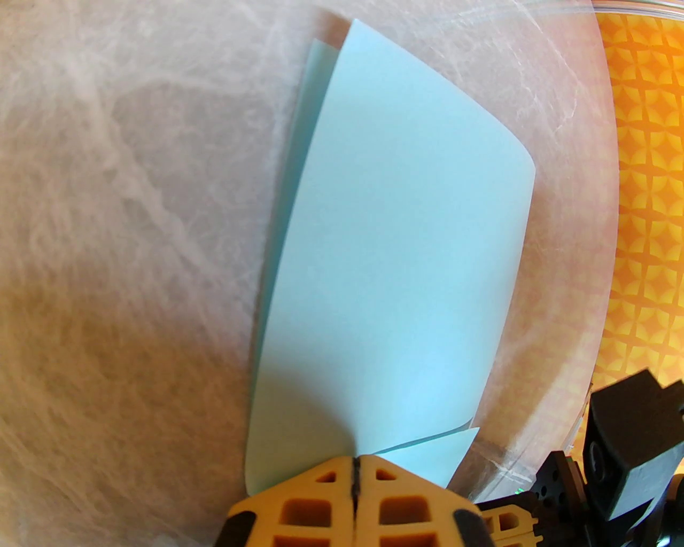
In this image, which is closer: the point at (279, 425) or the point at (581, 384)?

I'd say the point at (279, 425).

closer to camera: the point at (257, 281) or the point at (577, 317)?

The closer one is the point at (257, 281).

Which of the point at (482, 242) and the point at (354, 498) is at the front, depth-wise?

The point at (354, 498) is closer to the camera.

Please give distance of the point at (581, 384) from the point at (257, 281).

The distance is about 20.0 inches.

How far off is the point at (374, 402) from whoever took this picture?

Maybe 3.7 inches.

